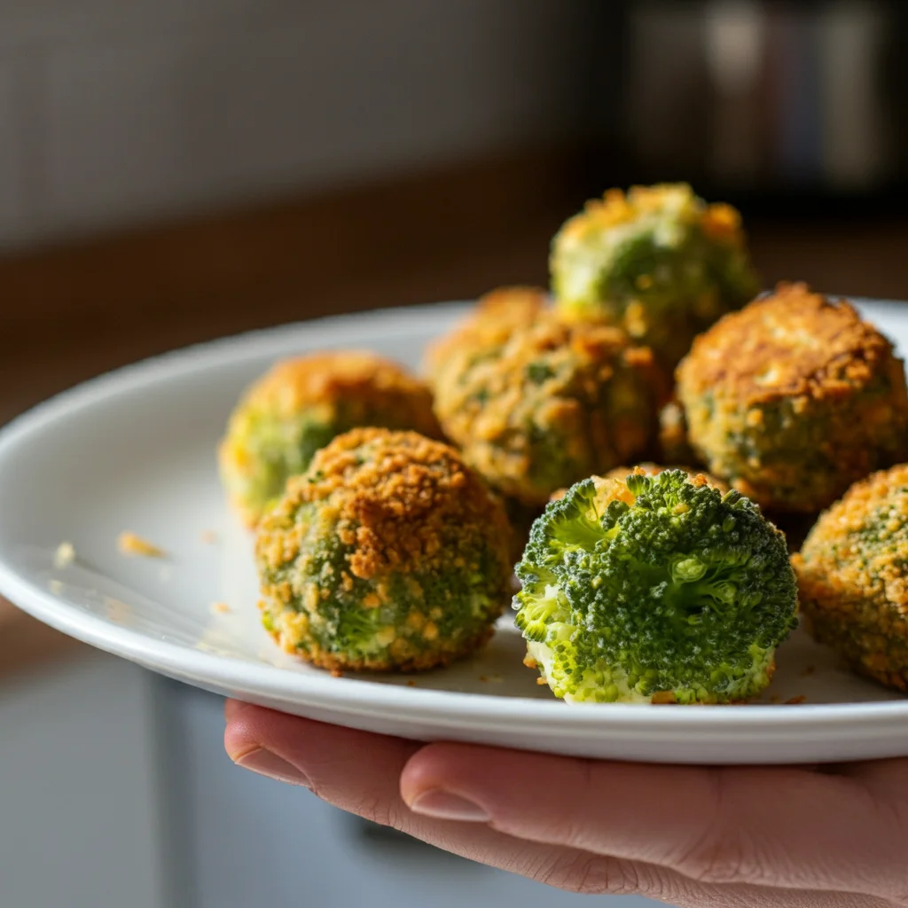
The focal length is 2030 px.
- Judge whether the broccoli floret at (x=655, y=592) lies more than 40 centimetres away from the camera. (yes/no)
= No.
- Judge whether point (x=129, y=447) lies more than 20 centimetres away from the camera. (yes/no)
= Yes.
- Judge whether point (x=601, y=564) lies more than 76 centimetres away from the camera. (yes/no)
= No.
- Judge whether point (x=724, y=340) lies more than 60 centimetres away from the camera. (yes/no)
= No.
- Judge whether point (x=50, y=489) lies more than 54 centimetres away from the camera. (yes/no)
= No.
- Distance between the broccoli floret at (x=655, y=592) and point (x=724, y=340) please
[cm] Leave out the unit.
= 7.5
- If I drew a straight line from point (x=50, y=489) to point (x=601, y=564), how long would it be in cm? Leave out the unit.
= 13.8
